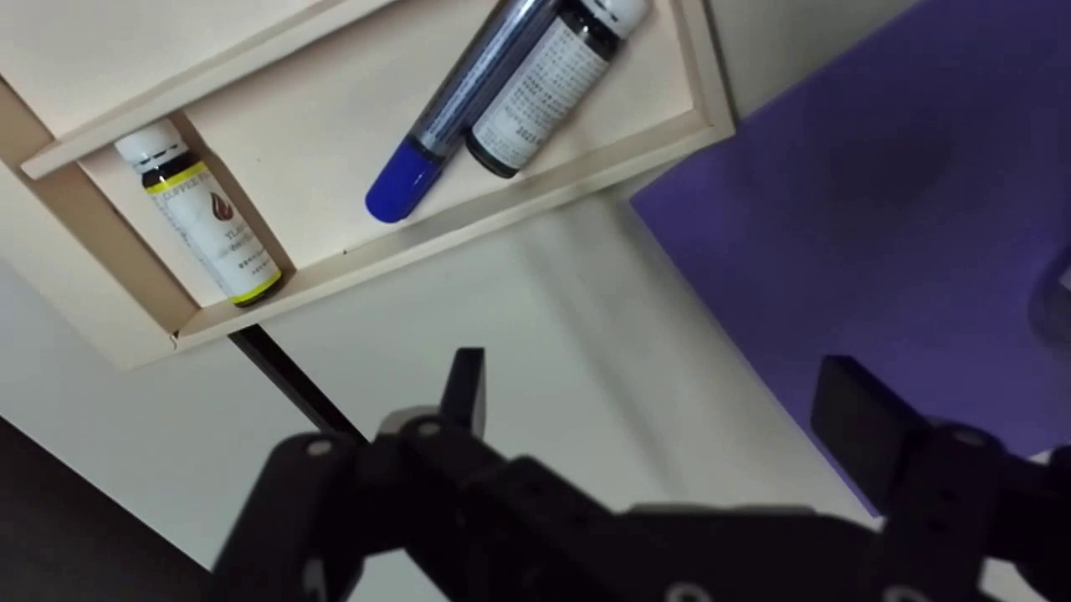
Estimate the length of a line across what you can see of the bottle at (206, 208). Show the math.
Real size ≈ 2.3 cm
Edges: (177, 230), (226, 195)
Size in pixels = sqrt((226 - 177)^2 + (230 - 195)^2) = 60 px
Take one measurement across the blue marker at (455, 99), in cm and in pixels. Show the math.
Real size ≈ 2.0 cm
Edges: (439, 87), (479, 117)
Size in pixels = sqrt((479 - 439)^2 + (117 - 87)^2) = 50 px
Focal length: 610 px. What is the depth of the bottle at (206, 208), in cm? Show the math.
Depth = focal length * real size / size in pixels = 610 * 2.3 / 60 = 23.4 cm
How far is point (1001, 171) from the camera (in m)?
0.245
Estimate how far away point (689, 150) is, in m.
0.226
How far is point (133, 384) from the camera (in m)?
0.324
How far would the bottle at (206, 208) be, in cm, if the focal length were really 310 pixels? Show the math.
Depth = focal length * real size / size in pixels = 310 * 2.3 / 60 = 11.9 cm
